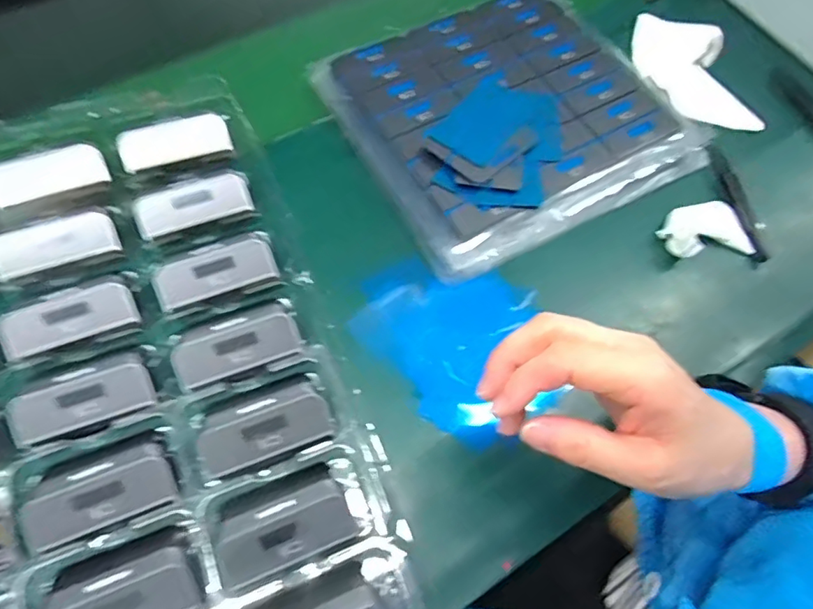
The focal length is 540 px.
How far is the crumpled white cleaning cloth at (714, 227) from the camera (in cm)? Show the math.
Edge pixels: (655, 234), (745, 230)
Real span ≈ 6.9 cm
Apparent span = sqrt((745 - 655)^2 + (234 - 230)^2) = 90 px
Distance = focal length * real span / apparent span = 540 * 6.9 / 90 = 41.4 cm
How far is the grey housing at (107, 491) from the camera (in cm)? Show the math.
Edge pixels: (19, 526), (171, 464)
Real span ≈ 9.1 cm
Apparent span = sqrt((171 - 19)^2 + (526 - 464)^2) = 164 px
Distance = focal length * real span / apparent span = 540 * 9.1 / 164 = 30.0 cm
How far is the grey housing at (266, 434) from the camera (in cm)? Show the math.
Edge pixels: (197, 456), (329, 404)
Real span ≈ 8.4 cm
Apparent span = sqrt((329 - 197)^2 + (456 - 404)^2) = 142 px
Distance = focal length * real span / apparent span = 540 * 8.4 / 142 = 31.9 cm
